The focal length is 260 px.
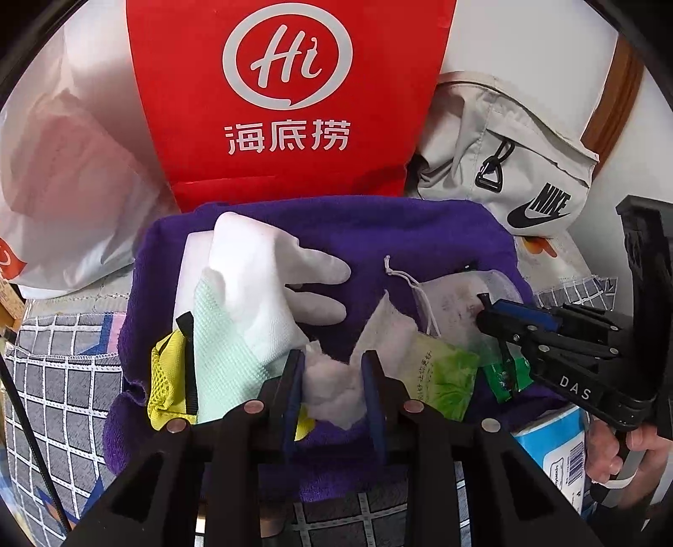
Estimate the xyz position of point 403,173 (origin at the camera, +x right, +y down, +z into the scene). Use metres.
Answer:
(0.066, -0.112, 0.219)

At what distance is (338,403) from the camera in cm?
11.4

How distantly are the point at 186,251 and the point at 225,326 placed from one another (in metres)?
0.094

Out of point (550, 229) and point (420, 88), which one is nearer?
point (420, 88)

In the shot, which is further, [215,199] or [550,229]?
[550,229]

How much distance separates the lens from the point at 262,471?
0.115m

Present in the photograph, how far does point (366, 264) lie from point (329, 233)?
0.043 metres

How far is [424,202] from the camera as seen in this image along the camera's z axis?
0.752ft

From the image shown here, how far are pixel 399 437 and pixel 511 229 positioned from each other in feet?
1.019

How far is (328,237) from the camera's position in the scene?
0.744 ft

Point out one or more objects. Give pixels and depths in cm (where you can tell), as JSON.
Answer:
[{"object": "white glove", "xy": [269, 274], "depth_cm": 11.6}, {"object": "red paper bag", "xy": [286, 97], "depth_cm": 14.1}, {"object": "pale green cloth", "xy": [236, 358], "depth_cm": 10.7}, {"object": "white plastic bag", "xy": [71, 177]}, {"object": "green wet-wipe pack", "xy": [442, 378], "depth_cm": 15.2}, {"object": "purple towel", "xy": [420, 227], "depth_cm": 24.0}]

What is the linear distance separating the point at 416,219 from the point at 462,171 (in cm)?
8.0

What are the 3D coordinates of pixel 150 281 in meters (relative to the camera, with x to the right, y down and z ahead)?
(-0.139, -0.008, 0.162)

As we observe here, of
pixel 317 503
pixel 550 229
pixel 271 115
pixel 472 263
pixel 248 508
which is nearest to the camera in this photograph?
pixel 248 508

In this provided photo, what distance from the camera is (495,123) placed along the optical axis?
17.8 centimetres

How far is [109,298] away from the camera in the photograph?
176 millimetres

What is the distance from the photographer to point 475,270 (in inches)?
8.56

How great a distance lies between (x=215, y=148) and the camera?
6.59 inches
